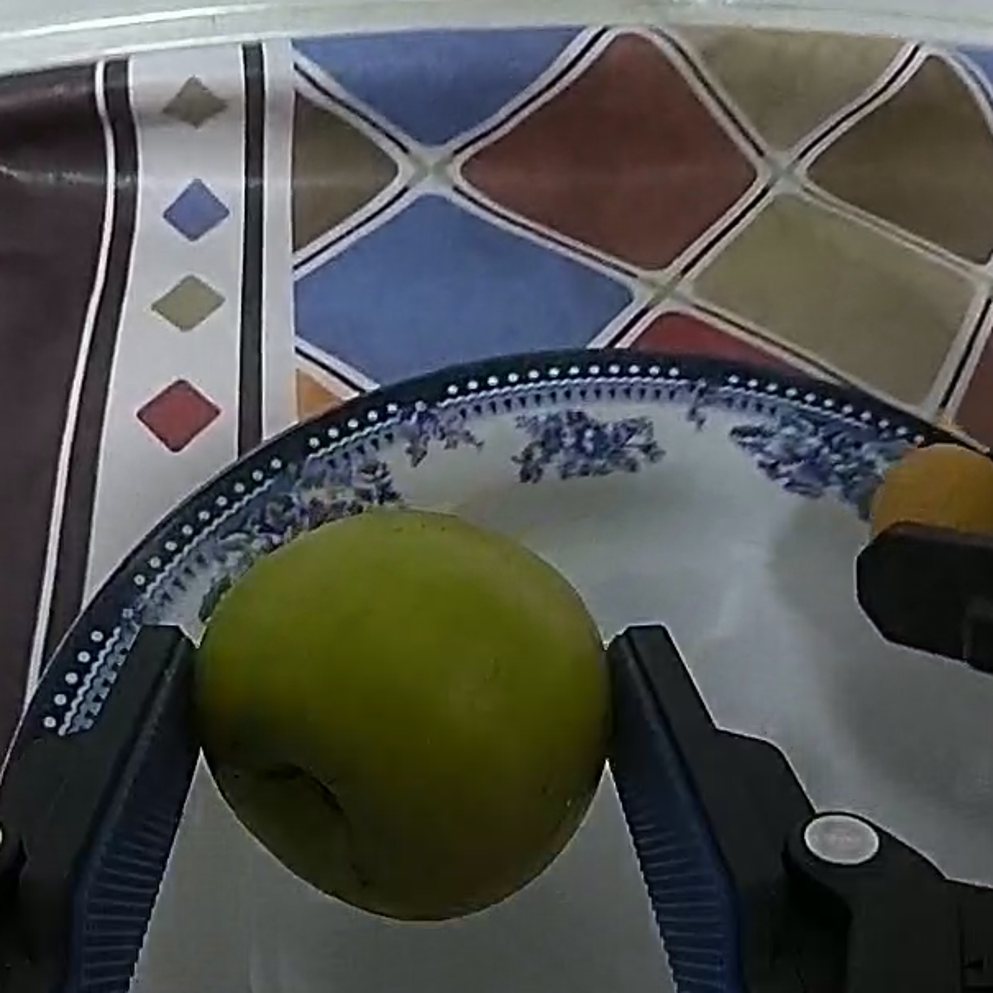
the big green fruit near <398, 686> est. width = 0.04 m
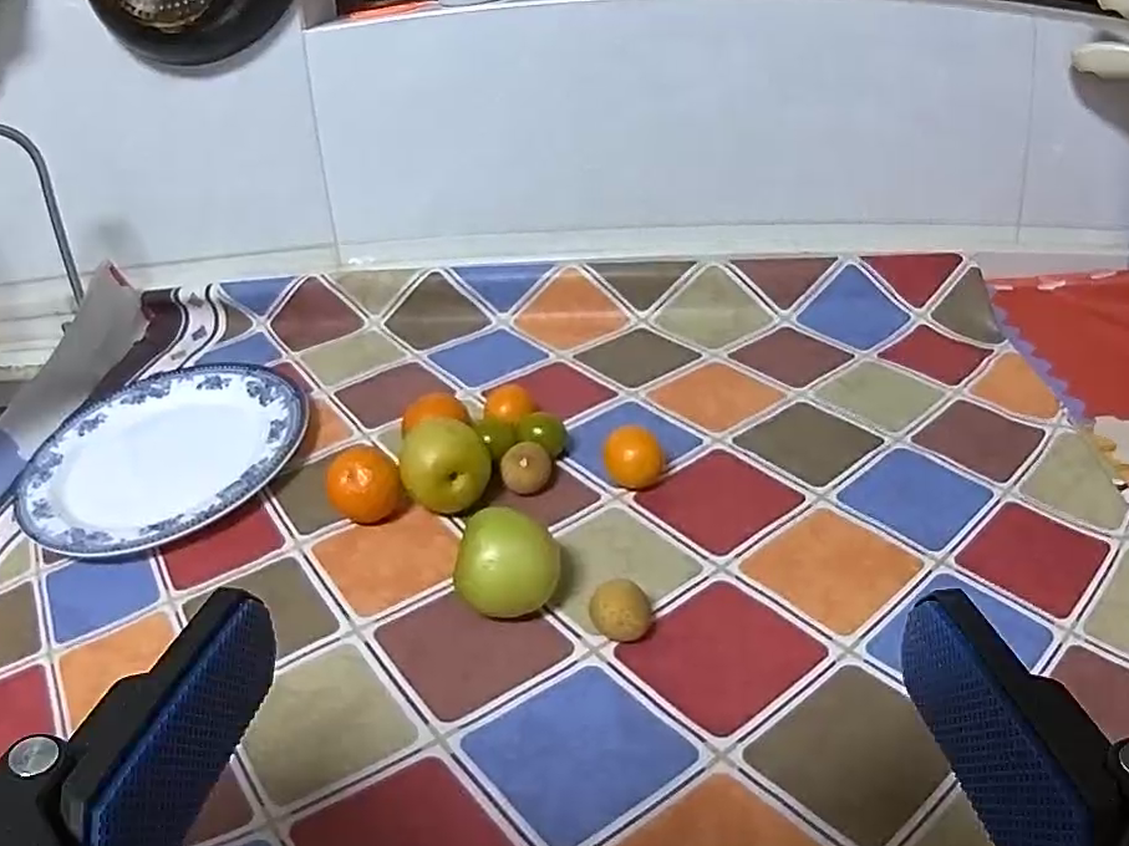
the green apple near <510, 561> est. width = 0.04 m
